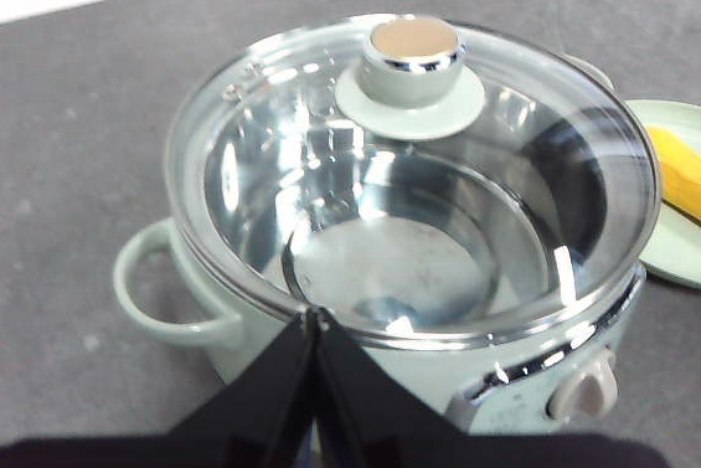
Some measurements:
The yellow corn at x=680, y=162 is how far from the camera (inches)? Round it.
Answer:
17 inches from the camera.
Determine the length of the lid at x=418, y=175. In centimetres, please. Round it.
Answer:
around 24 centimetres
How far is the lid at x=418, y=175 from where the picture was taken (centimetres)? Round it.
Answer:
The lid at x=418, y=175 sits about 40 centimetres away.
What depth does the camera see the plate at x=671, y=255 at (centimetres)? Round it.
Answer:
Its depth is about 40 centimetres.
